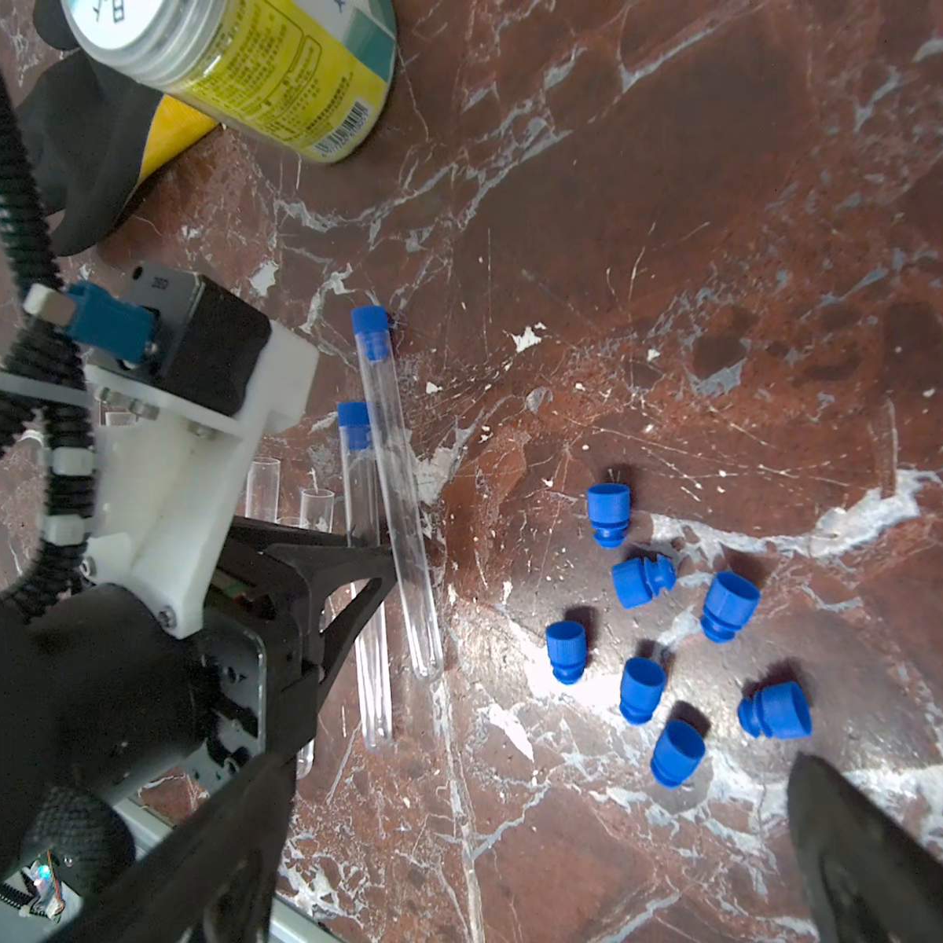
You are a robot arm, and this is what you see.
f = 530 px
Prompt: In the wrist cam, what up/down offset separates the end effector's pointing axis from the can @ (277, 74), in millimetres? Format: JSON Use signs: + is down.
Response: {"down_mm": -124}

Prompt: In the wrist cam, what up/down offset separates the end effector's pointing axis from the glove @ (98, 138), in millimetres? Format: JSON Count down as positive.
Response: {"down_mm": -113}

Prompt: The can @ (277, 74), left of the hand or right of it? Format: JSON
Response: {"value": "left"}

